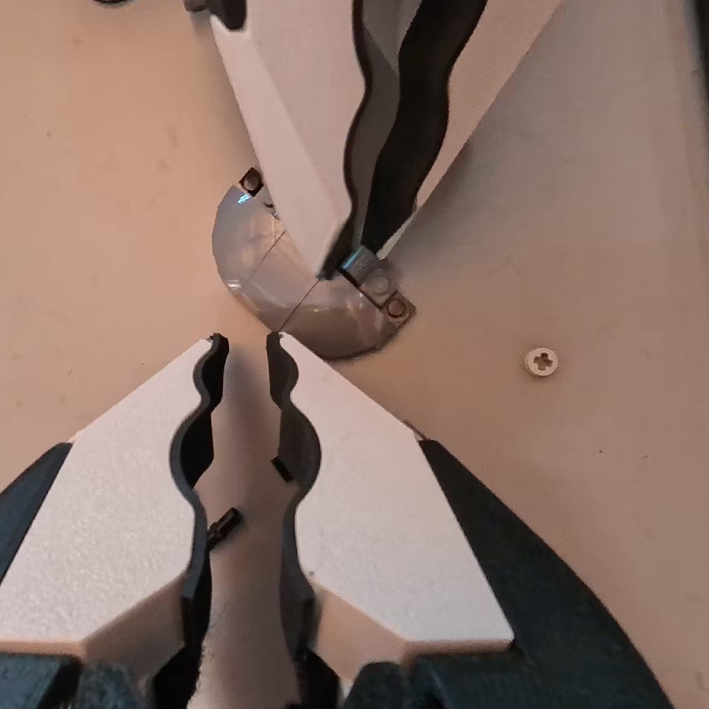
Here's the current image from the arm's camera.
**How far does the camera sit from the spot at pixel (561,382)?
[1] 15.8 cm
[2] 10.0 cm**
[1] 15.8 cm

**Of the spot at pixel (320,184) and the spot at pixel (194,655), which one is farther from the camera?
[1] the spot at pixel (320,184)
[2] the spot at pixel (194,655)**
[2] the spot at pixel (194,655)

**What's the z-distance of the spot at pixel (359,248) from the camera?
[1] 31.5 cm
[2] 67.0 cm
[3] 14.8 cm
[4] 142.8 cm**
[3] 14.8 cm

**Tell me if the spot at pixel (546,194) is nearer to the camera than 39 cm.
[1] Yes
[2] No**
[1] Yes

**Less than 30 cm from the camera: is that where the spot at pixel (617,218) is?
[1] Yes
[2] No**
[1] Yes

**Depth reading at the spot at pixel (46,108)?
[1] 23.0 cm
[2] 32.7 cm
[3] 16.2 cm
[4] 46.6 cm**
[3] 16.2 cm

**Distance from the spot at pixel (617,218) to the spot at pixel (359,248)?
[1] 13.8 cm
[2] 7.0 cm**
[2] 7.0 cm

